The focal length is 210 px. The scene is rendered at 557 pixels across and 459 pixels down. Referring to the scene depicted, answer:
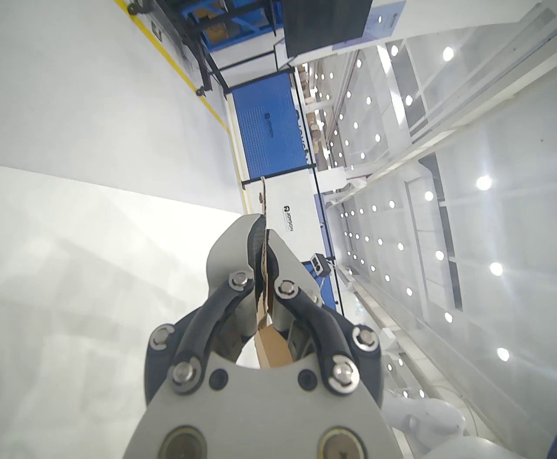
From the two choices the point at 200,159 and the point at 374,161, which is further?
the point at 374,161

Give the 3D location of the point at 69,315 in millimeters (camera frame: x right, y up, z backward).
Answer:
(-184, -77, -183)

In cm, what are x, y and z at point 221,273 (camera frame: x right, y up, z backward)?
(-2.2, -2.0, -10.1)

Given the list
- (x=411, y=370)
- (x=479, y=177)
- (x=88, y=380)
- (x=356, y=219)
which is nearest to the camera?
(x=88, y=380)

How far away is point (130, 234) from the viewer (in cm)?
27.3

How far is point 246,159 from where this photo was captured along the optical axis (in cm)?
337.7

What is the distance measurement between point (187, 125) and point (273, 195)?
1.689m

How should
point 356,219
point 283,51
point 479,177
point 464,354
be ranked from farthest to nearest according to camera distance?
point 356,219 → point 464,354 → point 479,177 → point 283,51

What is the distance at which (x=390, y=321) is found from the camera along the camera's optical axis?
227.85 inches

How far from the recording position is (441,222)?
404.8cm

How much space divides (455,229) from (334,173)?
271.9 cm

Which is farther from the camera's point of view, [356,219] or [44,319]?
[356,219]

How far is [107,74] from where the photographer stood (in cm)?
103.9

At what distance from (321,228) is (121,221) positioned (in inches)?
125.80

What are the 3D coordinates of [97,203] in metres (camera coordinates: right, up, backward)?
(-0.194, 0.035, -0.232)

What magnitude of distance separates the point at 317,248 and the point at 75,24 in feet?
10.407

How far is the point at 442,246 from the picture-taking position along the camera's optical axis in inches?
162.51

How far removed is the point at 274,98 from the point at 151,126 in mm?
2521

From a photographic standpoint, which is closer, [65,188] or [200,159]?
[65,188]

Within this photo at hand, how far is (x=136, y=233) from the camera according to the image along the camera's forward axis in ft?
0.936

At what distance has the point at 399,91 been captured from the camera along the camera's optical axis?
157.51 inches

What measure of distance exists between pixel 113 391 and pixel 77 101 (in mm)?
1198

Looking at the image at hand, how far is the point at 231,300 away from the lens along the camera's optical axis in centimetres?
8.2
